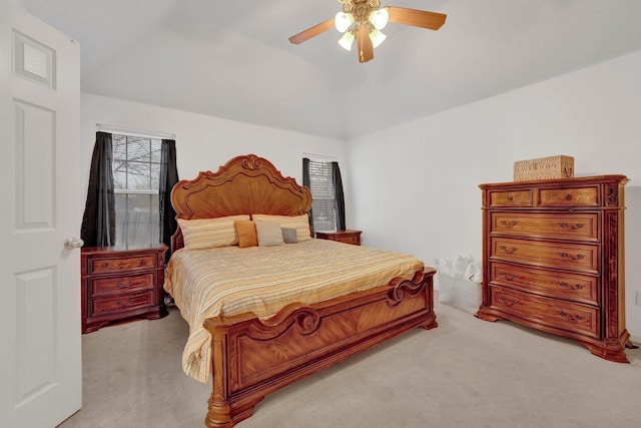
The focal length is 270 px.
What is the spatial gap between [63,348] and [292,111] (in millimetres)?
3635

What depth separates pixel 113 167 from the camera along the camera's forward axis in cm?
324

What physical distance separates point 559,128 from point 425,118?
158cm

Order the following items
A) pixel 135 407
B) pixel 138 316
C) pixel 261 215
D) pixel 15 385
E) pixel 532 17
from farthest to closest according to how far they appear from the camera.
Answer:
pixel 261 215 > pixel 138 316 > pixel 532 17 > pixel 135 407 > pixel 15 385

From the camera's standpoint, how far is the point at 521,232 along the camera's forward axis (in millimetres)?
2586

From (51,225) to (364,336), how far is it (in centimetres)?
208

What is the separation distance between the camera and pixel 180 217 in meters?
3.43

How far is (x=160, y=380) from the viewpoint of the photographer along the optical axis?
1853mm

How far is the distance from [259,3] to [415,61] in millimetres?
1807

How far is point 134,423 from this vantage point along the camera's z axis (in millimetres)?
1464

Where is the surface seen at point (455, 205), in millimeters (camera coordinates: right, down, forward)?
(1781, -106, 3611)

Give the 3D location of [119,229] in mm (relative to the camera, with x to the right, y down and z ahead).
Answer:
(-2411, 180, 3279)

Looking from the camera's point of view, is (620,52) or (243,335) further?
(620,52)

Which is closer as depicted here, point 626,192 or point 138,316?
point 626,192

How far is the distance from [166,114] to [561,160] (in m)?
4.29

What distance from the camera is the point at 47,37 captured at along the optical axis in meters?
1.41

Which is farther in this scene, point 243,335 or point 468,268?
point 468,268

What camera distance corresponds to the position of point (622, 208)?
2133 mm

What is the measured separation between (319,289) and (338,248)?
1.25m

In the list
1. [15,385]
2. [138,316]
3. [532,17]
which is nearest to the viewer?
[15,385]

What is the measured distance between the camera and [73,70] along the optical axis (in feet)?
5.07

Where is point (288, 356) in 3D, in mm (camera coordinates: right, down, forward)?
(-199, 897, 1723)

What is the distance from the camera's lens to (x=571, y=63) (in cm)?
260
